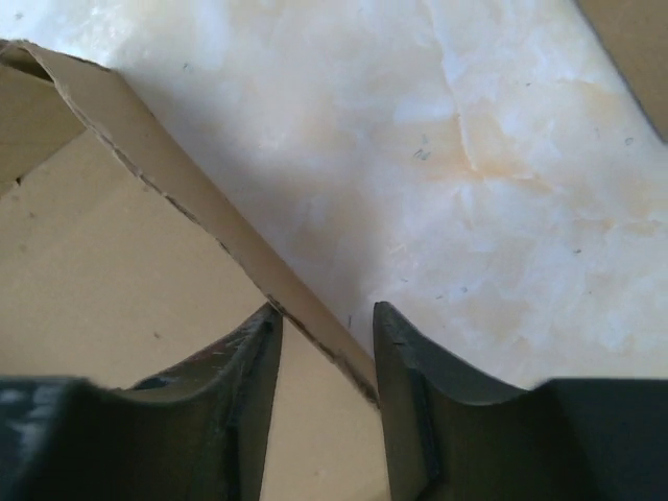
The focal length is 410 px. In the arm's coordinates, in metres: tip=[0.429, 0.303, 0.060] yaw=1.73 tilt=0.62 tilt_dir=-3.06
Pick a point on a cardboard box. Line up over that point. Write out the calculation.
Cardboard box: at (121, 282)
Spot straight below the gripper: (320, 276)
Error right in the picture ≈ -0.090 m
Error up in the picture ≈ -0.004 m
Picture right, in the arm's axes = (cos(yaw), sin(yaw)) = (cos(1.73), sin(1.73)) = (-0.159, 0.987)
Picture up, in the arm's axes = (-sin(yaw), cos(yaw)) = (-0.987, -0.159)
Move = error right · picture right + error up · picture up = -0.090 · (-0.159, 0.987) + (-0.004) · (-0.987, -0.159) = (0.018, -0.088) m
New position = tip + move = (0.429, 0.303) + (0.018, -0.088) = (0.447, 0.215) m
Distance to move = √(0.018² + (-0.088)²) = 0.090 m
Lined up before the move (within 0.02 m)? 0.090 ≥ 0.02, so no
